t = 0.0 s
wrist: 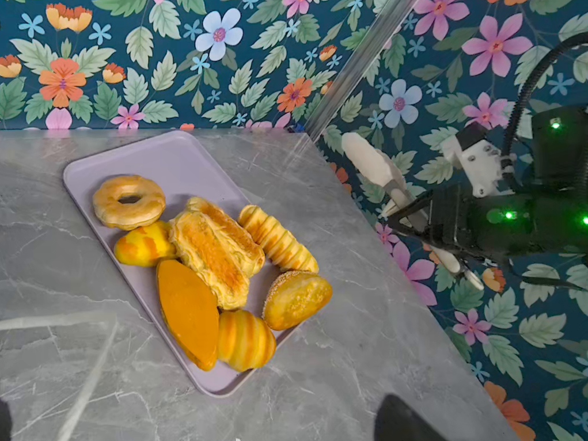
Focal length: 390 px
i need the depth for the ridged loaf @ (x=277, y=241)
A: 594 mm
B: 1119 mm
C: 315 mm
A
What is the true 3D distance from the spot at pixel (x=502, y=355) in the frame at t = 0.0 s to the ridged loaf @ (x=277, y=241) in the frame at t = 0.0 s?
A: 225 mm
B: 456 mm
B
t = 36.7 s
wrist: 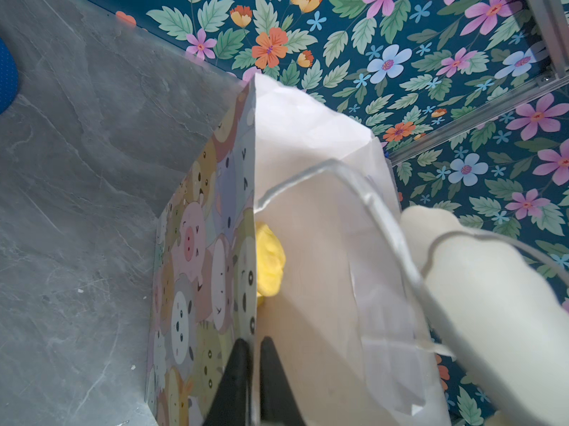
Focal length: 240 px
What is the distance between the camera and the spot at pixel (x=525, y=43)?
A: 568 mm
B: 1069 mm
A
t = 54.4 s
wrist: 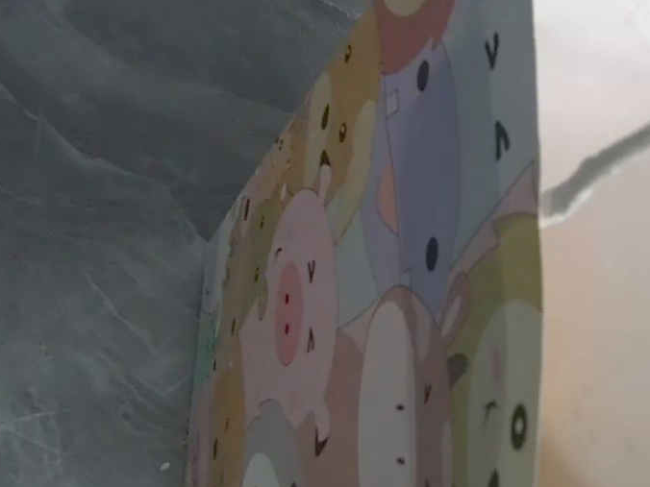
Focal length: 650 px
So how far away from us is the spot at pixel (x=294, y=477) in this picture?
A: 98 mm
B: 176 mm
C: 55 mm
B
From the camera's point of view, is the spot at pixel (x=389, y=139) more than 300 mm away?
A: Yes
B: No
B
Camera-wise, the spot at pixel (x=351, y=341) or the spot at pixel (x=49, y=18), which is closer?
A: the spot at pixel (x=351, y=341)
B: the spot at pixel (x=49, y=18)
A
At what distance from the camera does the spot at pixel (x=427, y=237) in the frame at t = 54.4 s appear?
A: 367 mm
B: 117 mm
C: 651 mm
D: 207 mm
B
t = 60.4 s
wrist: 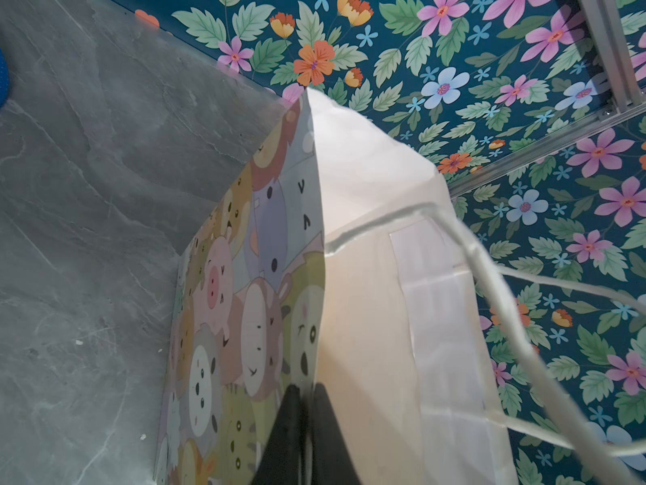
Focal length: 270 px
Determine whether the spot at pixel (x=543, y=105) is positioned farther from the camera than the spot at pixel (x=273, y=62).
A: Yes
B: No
A
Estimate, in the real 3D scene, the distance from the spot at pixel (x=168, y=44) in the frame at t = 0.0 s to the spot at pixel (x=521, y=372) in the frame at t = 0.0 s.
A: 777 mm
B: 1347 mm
A
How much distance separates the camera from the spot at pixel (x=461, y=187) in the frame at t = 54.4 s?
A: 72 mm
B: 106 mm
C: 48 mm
B
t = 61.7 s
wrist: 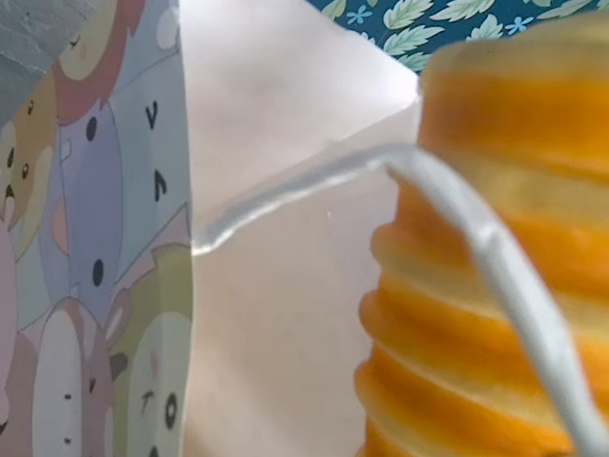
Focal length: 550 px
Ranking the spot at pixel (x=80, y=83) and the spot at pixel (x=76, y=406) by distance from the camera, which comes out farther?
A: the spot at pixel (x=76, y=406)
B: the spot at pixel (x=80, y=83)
B
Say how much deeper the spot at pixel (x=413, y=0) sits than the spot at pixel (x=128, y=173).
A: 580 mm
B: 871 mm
A
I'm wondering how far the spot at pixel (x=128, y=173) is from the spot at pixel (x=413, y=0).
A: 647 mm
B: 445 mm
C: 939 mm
A
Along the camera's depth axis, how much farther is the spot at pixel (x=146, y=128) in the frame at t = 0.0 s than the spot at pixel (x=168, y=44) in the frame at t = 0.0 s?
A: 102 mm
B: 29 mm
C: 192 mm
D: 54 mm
A
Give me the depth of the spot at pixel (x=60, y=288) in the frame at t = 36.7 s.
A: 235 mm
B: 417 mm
A
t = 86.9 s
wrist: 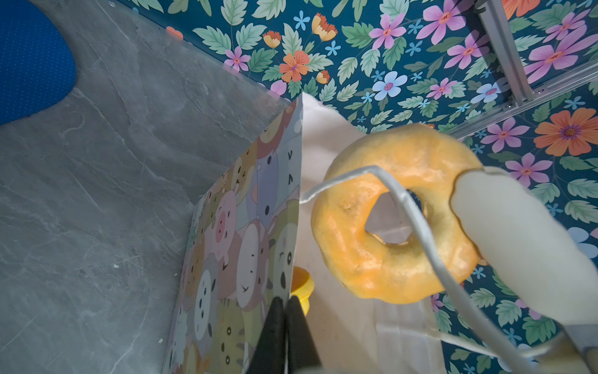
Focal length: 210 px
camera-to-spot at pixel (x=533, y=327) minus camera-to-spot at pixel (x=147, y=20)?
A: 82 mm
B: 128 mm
B
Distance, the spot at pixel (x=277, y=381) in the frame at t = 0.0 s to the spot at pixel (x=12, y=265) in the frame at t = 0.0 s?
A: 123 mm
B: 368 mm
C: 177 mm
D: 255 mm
B
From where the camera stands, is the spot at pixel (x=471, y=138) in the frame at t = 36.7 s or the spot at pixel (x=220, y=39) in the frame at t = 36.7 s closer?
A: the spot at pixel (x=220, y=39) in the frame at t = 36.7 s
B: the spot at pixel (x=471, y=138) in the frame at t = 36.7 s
A
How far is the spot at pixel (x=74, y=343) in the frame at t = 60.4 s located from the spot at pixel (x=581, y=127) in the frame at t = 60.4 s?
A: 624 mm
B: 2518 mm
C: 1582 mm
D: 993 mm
D
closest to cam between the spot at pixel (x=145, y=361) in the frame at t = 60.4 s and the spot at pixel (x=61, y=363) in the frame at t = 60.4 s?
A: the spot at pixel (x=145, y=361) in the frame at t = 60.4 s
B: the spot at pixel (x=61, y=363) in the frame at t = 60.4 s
B
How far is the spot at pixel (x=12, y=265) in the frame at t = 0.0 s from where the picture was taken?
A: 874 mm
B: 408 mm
B
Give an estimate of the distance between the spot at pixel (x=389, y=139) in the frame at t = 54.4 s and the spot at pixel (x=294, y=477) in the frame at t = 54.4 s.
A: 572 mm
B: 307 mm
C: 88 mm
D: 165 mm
C
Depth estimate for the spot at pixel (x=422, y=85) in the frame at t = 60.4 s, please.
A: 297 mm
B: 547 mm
B
